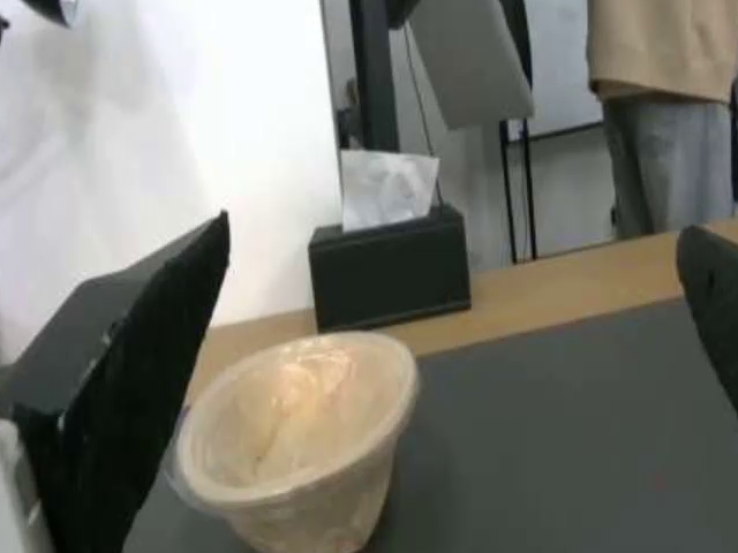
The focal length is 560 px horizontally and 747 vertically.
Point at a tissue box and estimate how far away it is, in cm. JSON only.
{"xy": [403, 272], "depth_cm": 70.9}
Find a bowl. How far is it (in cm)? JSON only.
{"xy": [284, 451], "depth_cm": 40.4}
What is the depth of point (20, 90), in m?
0.794
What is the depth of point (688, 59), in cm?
122.0
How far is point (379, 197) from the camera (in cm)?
74.2
